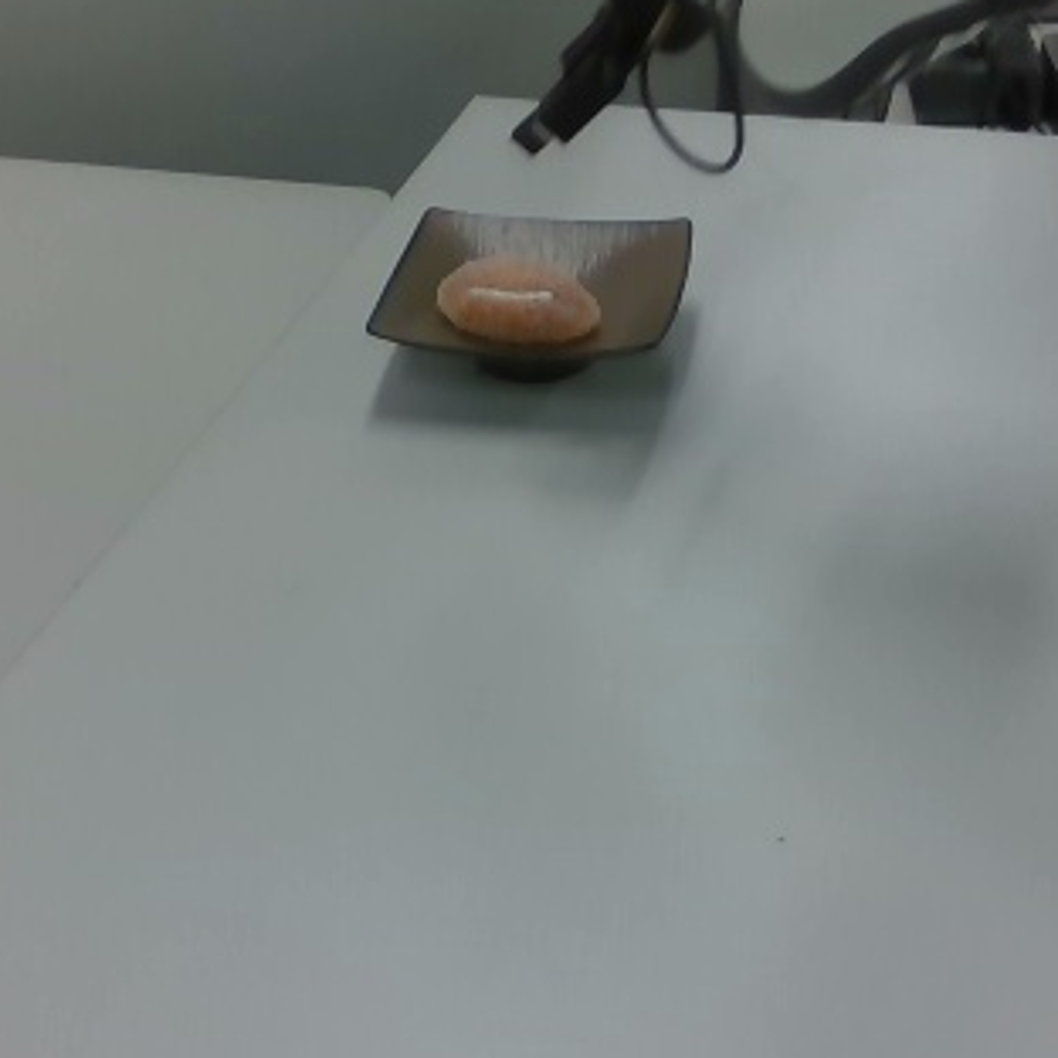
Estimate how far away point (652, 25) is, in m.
1.272
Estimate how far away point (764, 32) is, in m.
1.110
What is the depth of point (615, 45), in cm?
129.5
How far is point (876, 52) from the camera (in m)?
1.088
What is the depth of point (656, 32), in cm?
127.6
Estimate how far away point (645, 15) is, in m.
1.270
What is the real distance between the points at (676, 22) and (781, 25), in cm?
17.5
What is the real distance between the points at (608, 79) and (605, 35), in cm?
4.7
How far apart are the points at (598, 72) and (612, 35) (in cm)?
3.2
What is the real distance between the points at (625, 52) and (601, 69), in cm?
2.8
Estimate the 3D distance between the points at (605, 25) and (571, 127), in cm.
6.8
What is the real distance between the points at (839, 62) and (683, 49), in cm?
21.1
